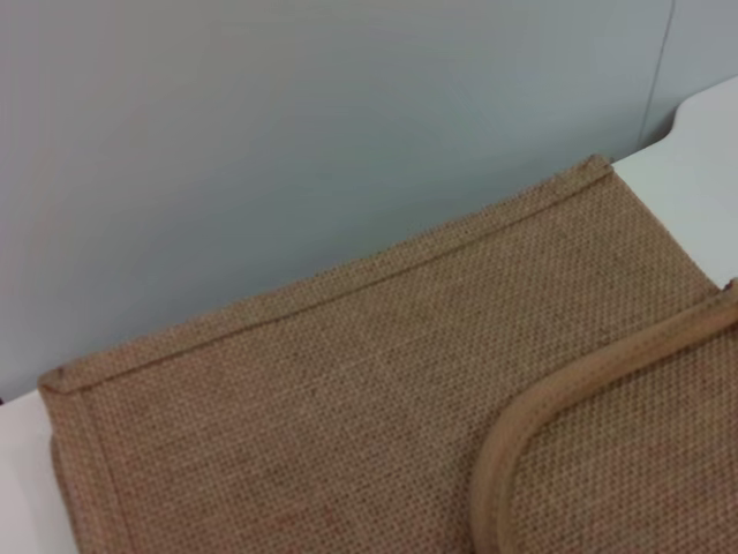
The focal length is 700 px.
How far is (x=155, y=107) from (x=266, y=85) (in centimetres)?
4.7

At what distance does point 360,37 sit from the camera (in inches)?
11.98

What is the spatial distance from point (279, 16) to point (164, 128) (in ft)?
0.209

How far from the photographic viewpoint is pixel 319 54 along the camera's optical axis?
299 mm

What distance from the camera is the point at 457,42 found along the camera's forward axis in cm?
33.4

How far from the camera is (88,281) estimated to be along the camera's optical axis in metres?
0.309

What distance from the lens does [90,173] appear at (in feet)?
0.912

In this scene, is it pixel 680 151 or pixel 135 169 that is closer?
pixel 135 169

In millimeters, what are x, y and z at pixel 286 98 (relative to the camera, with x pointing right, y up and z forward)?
(-32, 78, 303)

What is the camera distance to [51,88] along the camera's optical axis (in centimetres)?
25.2

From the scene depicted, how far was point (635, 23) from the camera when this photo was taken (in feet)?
1.299

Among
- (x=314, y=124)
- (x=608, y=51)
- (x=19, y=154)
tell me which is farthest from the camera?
(x=608, y=51)

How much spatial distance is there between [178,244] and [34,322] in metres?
0.069

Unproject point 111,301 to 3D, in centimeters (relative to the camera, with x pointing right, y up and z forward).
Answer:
(-11.4, -1.0, 32.2)

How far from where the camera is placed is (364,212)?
0.370 meters

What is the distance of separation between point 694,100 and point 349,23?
28.0 cm

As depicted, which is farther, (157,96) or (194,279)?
(194,279)
